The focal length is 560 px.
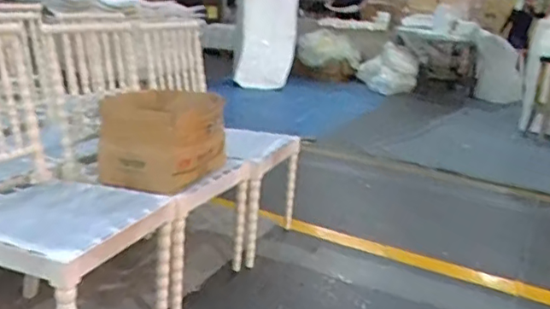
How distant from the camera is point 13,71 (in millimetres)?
1617

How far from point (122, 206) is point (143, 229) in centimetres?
9.6

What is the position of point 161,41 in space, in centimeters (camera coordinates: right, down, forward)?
(-43.7, -43.7, 214.8)

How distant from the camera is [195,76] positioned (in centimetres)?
239.4

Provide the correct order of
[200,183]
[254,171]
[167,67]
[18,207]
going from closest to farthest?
1. [18,207]
2. [200,183]
3. [254,171]
4. [167,67]

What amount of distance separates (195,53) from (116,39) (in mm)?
389

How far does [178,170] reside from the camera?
64.97 inches

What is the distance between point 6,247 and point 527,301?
1.726 meters

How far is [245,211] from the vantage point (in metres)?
2.090

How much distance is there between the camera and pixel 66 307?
1.247 meters

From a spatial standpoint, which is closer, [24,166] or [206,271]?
[24,166]

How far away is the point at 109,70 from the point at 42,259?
42.22 inches

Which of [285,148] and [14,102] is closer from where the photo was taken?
[14,102]

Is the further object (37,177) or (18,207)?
(37,177)

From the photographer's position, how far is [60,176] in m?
1.815

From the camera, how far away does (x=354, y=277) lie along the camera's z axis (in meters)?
2.129

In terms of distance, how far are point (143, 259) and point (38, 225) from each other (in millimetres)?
544

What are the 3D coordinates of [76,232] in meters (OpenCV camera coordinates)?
(-0.493, 0.194, 1.381)

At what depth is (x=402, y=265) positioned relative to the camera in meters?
2.230

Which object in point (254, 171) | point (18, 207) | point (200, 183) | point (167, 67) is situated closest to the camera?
point (18, 207)

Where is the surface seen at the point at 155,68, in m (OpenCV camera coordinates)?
(-0.463, -0.331, 2.149)

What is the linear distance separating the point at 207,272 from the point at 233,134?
0.536m

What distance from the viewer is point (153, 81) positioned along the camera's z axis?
216.1 cm
